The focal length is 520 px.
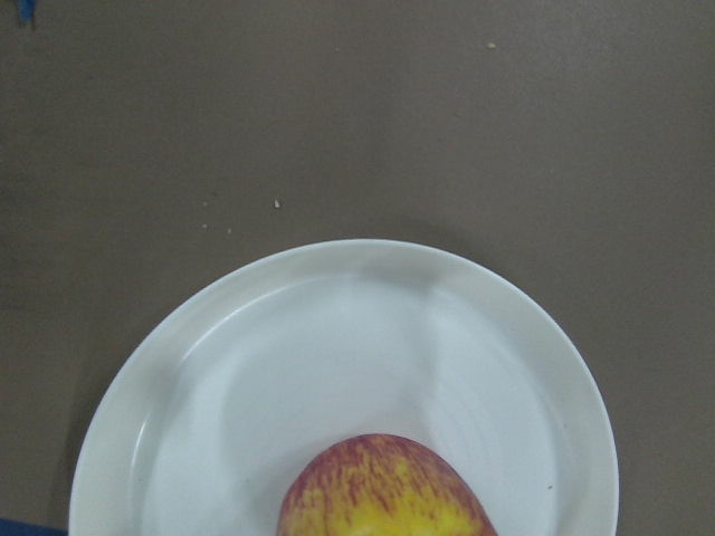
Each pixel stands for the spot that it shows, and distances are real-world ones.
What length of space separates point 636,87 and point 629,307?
0.286ft

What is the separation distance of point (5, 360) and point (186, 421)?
0.065 m

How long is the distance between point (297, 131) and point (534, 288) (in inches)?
4.21

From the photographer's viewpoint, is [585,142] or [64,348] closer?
[64,348]

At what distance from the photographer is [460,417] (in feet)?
0.632

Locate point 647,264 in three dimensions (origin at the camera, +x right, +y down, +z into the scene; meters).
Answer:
(0.115, -0.003, 0.207)

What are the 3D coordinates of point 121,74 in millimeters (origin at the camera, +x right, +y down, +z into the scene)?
(-82, -68, 179)

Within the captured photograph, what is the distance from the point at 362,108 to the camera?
19.0 cm

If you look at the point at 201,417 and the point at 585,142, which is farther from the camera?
the point at 585,142

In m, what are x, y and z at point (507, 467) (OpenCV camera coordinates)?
(0.056, 0.074, 0.195)

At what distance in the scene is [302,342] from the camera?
0.602 feet

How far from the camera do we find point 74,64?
0.177 meters

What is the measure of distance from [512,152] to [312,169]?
77 mm

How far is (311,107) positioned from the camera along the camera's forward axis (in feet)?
0.616

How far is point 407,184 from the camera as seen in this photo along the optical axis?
193 millimetres

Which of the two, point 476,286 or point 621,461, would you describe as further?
point 621,461

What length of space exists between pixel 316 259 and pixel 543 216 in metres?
0.091

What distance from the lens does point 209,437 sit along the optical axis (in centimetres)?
18.0

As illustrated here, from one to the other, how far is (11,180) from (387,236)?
5.15 inches

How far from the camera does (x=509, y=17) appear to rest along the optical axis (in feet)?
0.642

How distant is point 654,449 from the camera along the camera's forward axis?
8.26 inches
